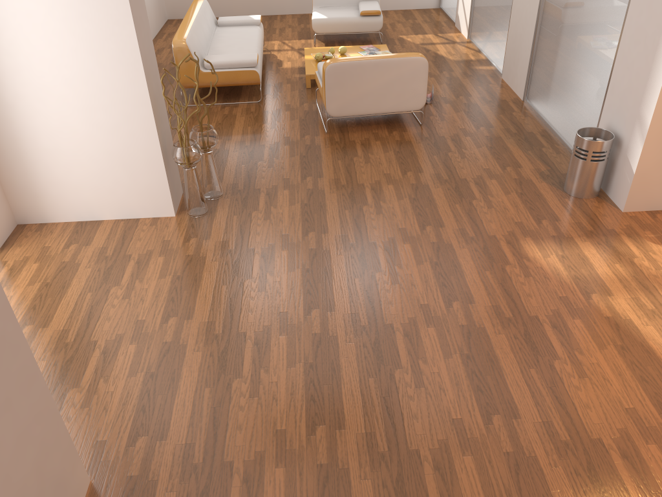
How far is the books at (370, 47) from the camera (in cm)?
685.6
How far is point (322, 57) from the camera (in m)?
6.52
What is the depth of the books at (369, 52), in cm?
671.7
